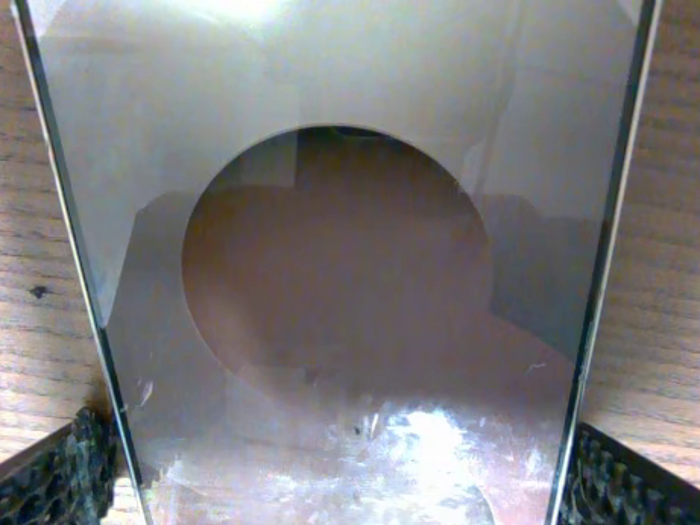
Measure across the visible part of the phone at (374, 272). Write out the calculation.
Real size ≈ 8.6 cm
Edges: (79, 272), (606, 272)
Apparent size = 606 - 79 = 527 px
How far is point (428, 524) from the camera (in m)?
0.095
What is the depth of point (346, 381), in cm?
8.4
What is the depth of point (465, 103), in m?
0.067
